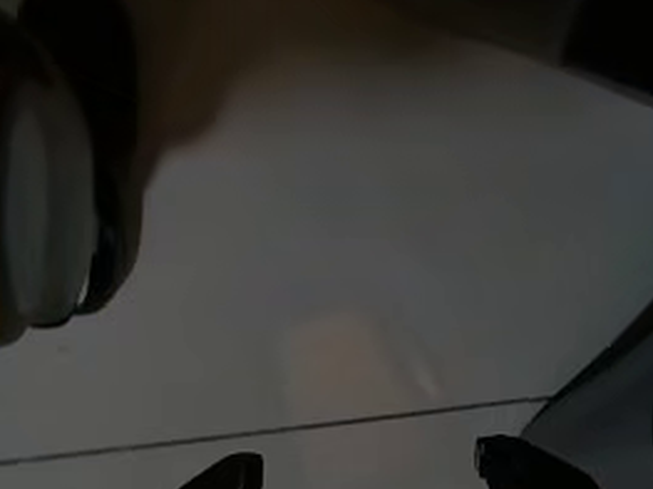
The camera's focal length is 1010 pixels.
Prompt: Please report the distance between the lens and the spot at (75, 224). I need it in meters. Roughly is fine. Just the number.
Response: 0.32

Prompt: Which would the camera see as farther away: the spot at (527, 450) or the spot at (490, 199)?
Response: spot at (490, 199)

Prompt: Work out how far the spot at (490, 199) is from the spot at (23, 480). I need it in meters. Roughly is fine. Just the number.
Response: 0.36

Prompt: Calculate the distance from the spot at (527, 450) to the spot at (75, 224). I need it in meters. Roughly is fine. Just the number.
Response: 0.25

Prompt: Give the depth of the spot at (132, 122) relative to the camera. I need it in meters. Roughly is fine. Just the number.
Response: 0.61

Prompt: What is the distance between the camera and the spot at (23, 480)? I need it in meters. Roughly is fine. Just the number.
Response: 0.65

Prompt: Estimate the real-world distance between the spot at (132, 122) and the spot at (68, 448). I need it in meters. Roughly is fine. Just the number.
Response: 0.22

